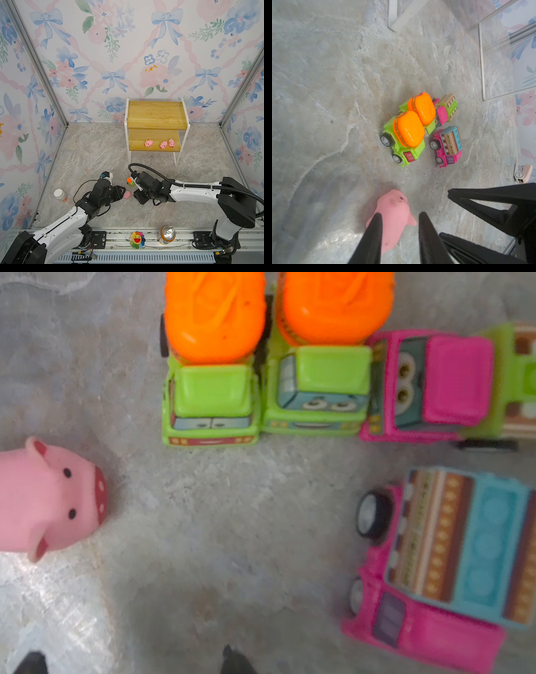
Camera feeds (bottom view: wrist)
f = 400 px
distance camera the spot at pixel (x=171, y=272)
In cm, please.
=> Roughly 9.8 centimeters from the viewpoint.
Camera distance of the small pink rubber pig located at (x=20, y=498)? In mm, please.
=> Somewhere near 99 millimeters.
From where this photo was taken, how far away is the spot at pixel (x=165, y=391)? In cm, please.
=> 11.4 centimeters.
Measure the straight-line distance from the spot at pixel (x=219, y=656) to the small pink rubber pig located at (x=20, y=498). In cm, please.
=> My estimate is 7.7 centimeters.
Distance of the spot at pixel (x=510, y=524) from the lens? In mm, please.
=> I'd estimate 110 millimeters.
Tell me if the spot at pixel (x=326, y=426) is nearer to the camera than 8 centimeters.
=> No.
